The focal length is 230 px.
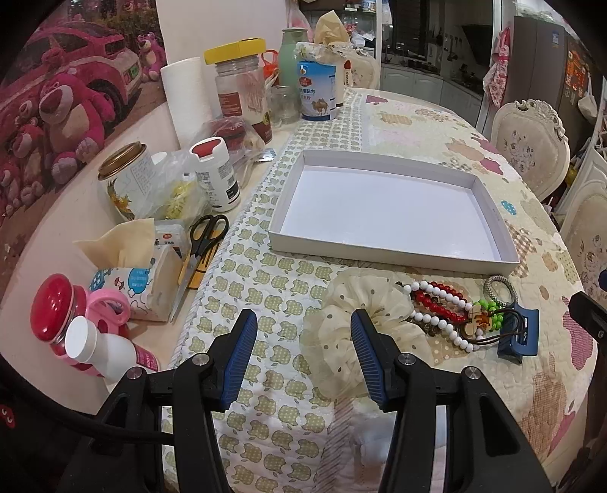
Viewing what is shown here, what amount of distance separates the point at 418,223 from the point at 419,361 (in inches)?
10.70

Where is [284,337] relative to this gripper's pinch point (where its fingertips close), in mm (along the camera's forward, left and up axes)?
(89, 18, -47)

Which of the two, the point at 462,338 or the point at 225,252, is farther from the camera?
the point at 225,252

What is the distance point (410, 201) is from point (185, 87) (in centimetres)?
44.5

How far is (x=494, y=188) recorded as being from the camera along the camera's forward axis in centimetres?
36.1

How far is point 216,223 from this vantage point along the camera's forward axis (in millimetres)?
329

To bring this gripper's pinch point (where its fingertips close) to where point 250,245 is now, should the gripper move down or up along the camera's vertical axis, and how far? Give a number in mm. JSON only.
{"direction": "up", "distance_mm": 47}

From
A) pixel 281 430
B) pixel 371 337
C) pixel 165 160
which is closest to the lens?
pixel 371 337

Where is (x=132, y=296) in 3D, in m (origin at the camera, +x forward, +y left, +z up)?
(0.211, 0.194, -0.047)

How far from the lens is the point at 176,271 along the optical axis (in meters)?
0.27

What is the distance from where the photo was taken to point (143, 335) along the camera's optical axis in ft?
0.74

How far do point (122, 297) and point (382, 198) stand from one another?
36.7cm

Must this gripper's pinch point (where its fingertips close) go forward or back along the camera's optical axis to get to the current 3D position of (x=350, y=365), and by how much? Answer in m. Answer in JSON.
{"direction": "forward", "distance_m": 0.042}

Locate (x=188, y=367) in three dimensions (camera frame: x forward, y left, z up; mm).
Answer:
(68, 41, -40)

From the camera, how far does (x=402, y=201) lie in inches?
12.98

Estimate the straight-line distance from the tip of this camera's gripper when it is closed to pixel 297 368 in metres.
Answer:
0.10

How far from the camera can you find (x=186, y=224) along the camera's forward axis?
12.13 inches

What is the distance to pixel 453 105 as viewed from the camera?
2043 millimetres

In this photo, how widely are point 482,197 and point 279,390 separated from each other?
1.398ft

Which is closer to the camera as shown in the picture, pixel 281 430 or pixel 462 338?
pixel 281 430

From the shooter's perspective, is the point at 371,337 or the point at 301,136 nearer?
the point at 371,337

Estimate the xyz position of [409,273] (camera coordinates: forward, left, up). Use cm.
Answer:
(25.5, -12.5, -2.2)

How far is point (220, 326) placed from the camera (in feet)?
0.75

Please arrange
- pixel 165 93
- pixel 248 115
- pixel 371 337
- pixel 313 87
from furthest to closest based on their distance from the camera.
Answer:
1. pixel 313 87
2. pixel 248 115
3. pixel 165 93
4. pixel 371 337

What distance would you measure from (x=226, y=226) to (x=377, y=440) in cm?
30.6

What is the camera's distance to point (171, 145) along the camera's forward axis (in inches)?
14.94

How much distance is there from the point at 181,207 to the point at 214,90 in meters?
0.28
